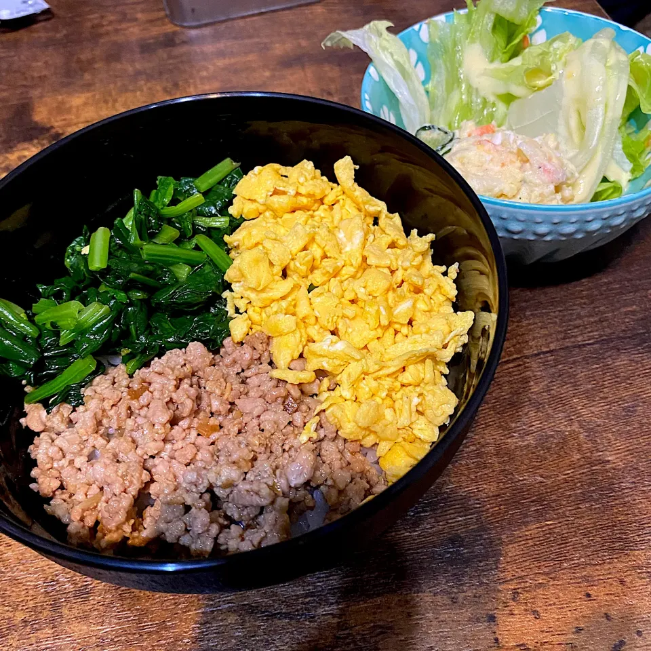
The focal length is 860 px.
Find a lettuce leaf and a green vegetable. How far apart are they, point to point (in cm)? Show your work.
Lettuce leaf: at (582, 111), depth ≈ 32.4 cm
Green vegetable: at (128, 289), depth ≈ 28.8 cm
Gap across the image ≈ 17.7 cm
Depth gap = 32.4 - 28.8 = 3.6 cm
Straight-line distance = √(gap across the image² + depth gap²) = √(17.7² + 3.6²) = 18.1 cm
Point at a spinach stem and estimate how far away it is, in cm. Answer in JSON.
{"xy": [64, 379], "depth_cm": 27.2}
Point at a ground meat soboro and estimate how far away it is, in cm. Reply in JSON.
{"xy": [192, 455], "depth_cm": 25.6}
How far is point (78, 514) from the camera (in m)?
0.248
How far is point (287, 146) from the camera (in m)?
0.307
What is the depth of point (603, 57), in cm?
31.6
